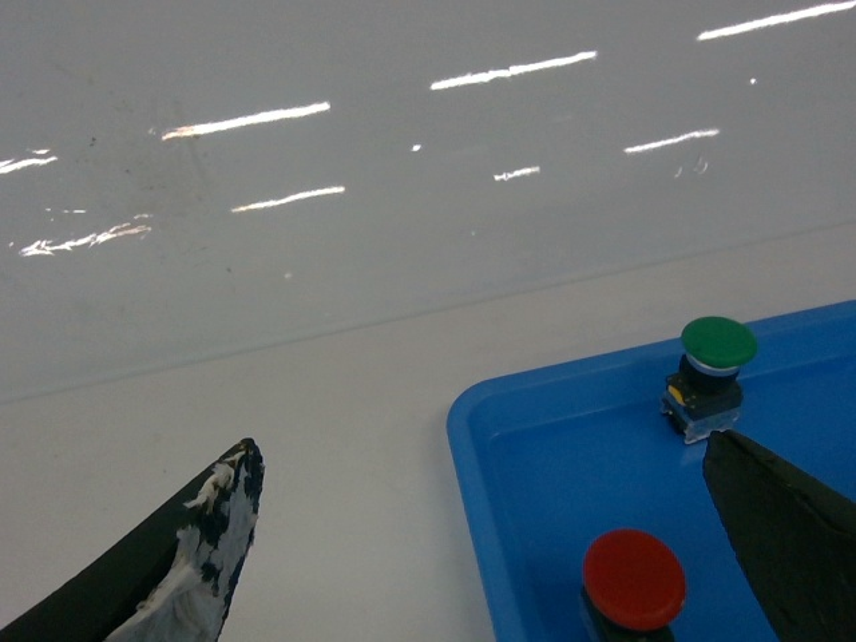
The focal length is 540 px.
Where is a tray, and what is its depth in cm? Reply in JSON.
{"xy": [569, 455], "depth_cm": 33.8}
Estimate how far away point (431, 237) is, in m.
0.46
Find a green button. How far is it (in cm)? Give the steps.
Pixel: (720, 341)
Opposite edges: (684, 343), (756, 343)
Size in pixels = 756 - 684 = 72 px
True size ≈ 3.8 cm
Distance from the camera = focal length × true size / size in pixels = 540 × 3.8 / 72 = 28.5 cm
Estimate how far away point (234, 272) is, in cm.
45.4
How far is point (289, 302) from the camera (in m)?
0.47
